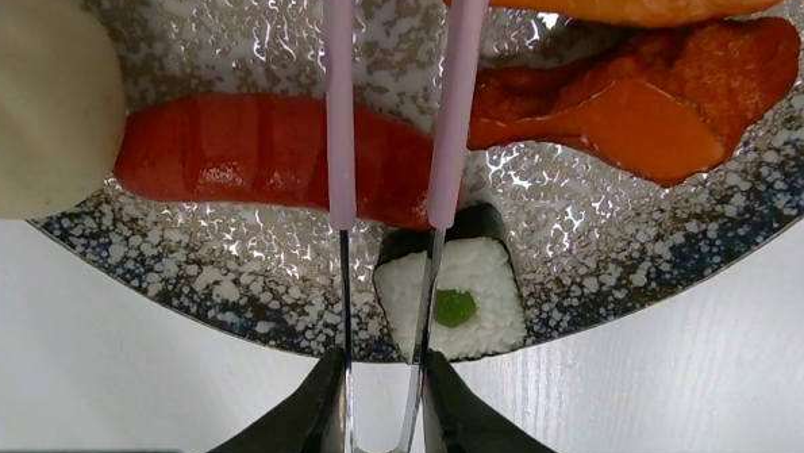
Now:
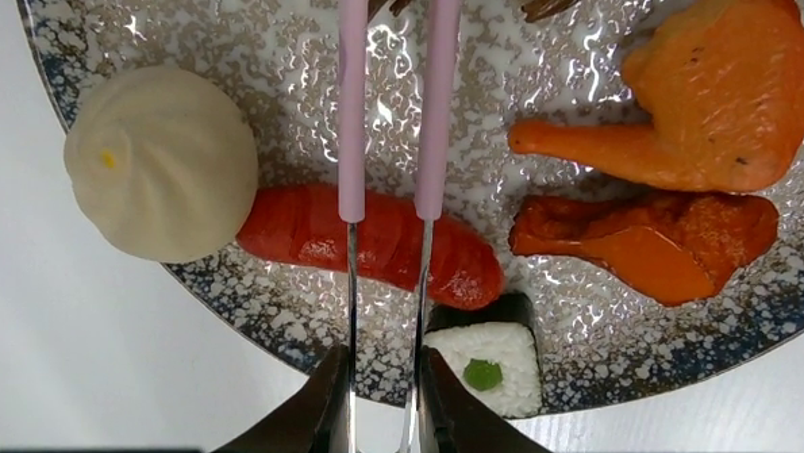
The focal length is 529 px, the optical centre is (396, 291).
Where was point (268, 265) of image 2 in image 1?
[176, 214]
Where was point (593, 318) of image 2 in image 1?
[574, 222]
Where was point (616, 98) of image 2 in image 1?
out of view
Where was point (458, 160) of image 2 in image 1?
[383, 37]
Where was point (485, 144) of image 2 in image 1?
[414, 8]
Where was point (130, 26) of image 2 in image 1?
out of view
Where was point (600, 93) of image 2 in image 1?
out of view
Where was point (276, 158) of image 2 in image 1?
[153, 70]
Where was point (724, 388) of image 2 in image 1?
[730, 284]
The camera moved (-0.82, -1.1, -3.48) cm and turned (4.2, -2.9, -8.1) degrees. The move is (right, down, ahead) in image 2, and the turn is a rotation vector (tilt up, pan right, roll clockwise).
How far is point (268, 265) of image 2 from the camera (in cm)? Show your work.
In image 1: (176, 214)
Lens distortion: small
With the camera's turn undone = (176, 214) rotated by (-4.2, 2.9, 8.1) degrees = (219, 227)
Shift in x = 219 - 268 = -49 px
Pixels from centre = 219 - 396 = -177 px
Depth = (focal length · move right - pixels from centre · move ahead) / shift = (529 · (-0.82) - (-177) · (-3.48)) / (-49) = (-433.78 - 615.96) / (-49) = -1049.74 / (-49) = 21.4 cm
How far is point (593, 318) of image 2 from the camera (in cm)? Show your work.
In image 1: (574, 222)
Lens distortion: small
With the camera's turn undone = (574, 222) rotated by (-4.2, 2.9, 8.1) degrees = (609, 288)
Shift in y = 288 - 318 = -30 px
Pixels from centre = 288 - 291 = -3 px
Depth = (focal length · move down - pixels from centre · move ahead) / shift = (529 · (-1.1) - (-3) · (-3.48)) / (-30) = (-581.9 - 10.44) / (-30) = -592.34 / (-30) = 19.7 cm
